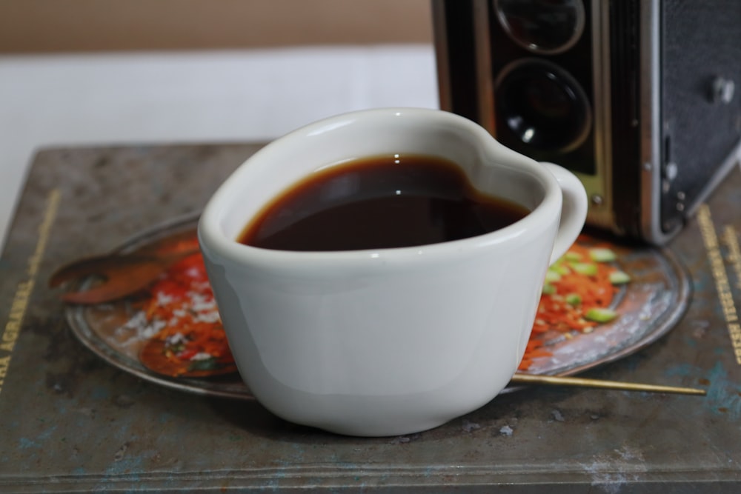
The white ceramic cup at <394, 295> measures 11 centimeters across.
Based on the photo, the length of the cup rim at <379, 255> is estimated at 10 centimeters.
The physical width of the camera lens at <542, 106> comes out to 4 centimeters.
